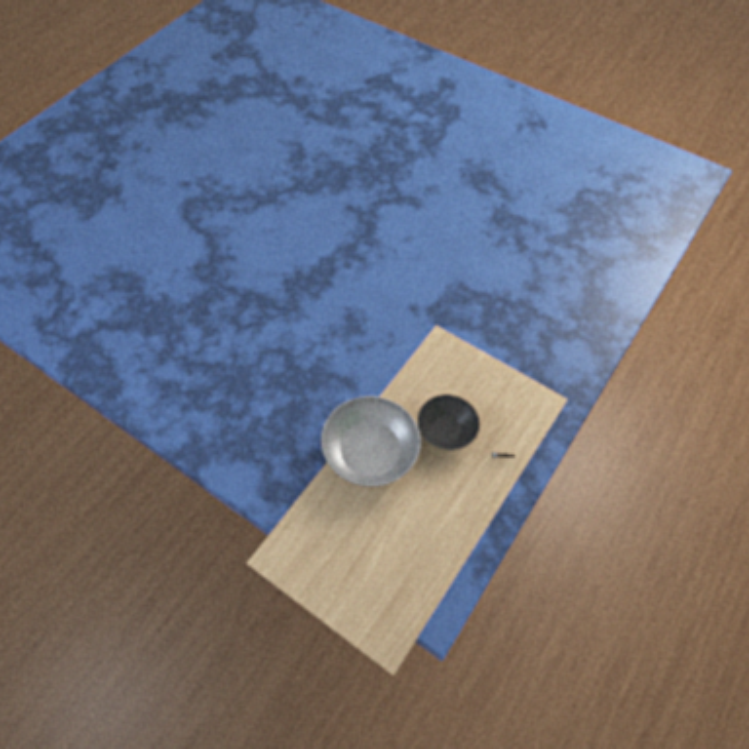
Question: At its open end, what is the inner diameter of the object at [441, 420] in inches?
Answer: 3.4

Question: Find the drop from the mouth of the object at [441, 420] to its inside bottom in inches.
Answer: 0.9

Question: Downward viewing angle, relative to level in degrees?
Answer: 59

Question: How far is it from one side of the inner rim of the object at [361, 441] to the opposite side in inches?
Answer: 5.2

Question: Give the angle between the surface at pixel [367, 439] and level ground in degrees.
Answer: 0

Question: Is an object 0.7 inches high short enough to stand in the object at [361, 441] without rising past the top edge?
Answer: Yes

